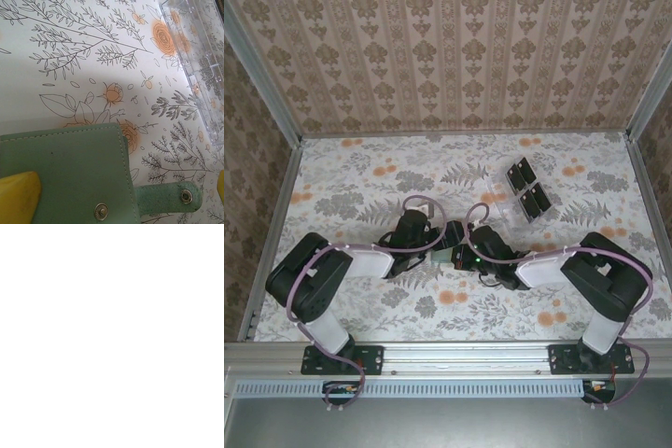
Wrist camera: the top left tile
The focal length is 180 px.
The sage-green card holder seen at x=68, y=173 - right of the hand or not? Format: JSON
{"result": false}

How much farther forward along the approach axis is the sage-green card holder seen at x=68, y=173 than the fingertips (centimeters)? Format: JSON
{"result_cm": 0.6}

